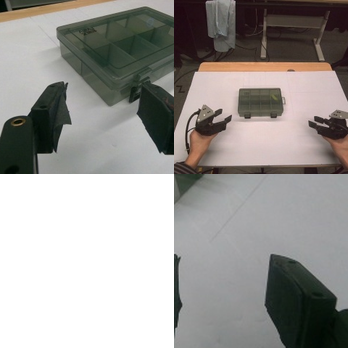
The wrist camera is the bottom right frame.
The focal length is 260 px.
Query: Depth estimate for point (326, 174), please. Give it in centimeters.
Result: 24.4cm
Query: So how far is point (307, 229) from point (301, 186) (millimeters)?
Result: 53mm
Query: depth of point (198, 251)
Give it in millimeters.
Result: 189mm
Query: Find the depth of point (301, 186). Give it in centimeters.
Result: 23.5cm
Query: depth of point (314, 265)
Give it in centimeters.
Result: 18.0cm
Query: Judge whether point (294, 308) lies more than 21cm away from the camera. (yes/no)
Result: no
